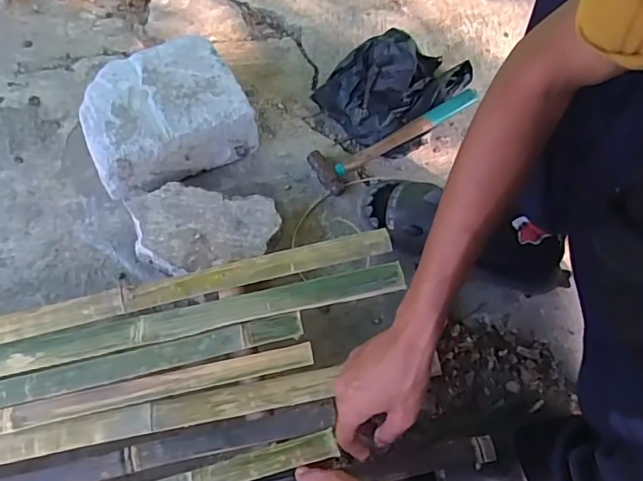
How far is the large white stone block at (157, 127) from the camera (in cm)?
79.6
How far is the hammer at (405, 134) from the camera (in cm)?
84.1
